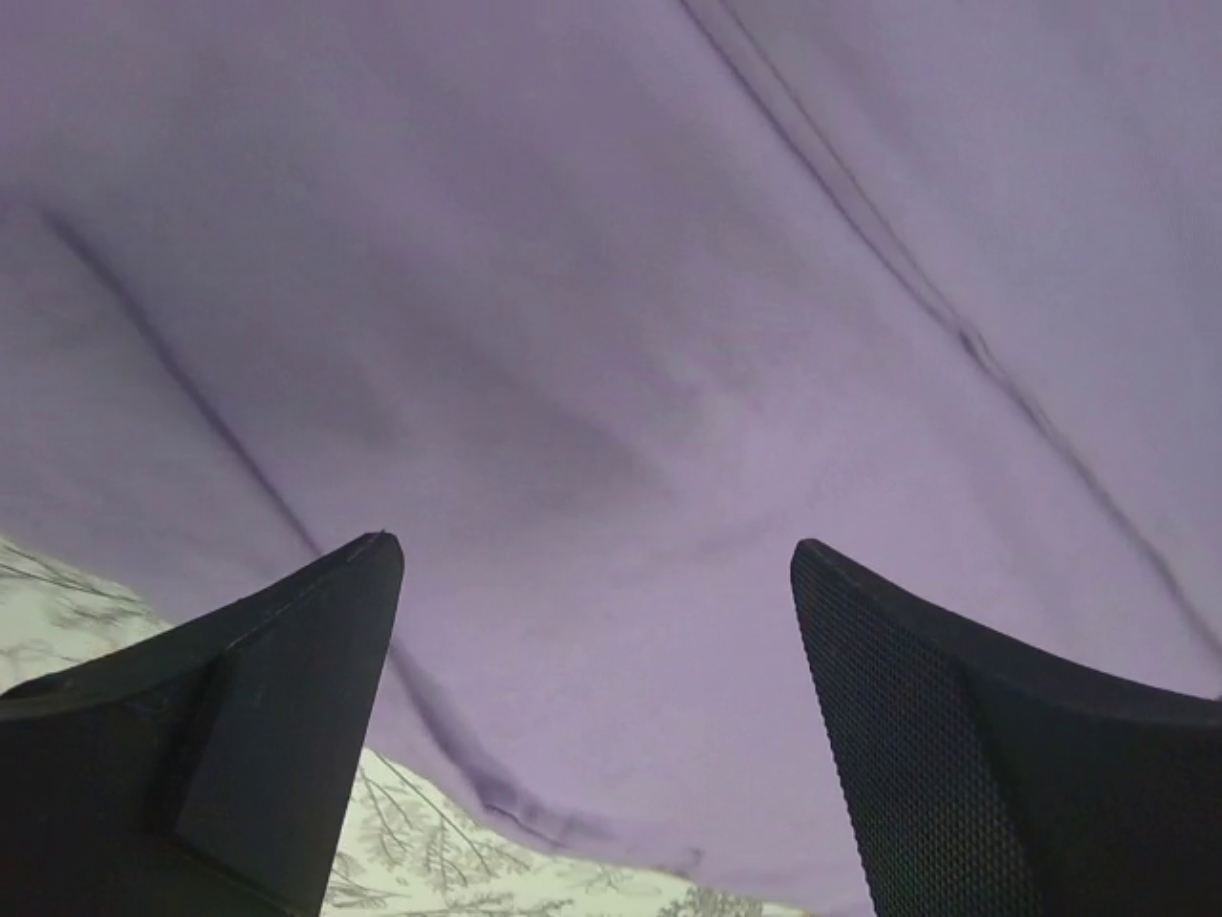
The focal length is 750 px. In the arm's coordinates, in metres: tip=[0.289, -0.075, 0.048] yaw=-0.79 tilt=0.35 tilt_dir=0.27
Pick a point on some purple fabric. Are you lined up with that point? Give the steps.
Purple fabric: pixel (604, 300)
Spot straight below the gripper: (564, 460)
Gap right in the image ≈ 0.010 m
Gap up in the image ≈ 0.040 m
Image right, in the arm's axes = (cos(yaw), sin(yaw)) = (cos(-0.79), sin(-0.79)) = (0.704, -0.710)
Image up, in the arm's axes = (-sin(yaw), cos(yaw)) = (0.710, 0.704)
Move = gap right × image right + gap up × image up = 0.010 × (0.704, -0.710) + 0.040 × (0.710, 0.704) = (0.035, 0.021) m
New position = tip + move = (0.289, -0.075) + (0.035, 0.021) = (0.324, -0.054) m
Distance to move = √(0.035² + 0.021²) = 0.041 m
Lined up (within 0.02 m)? 0.041 ≥ 0.02, so no
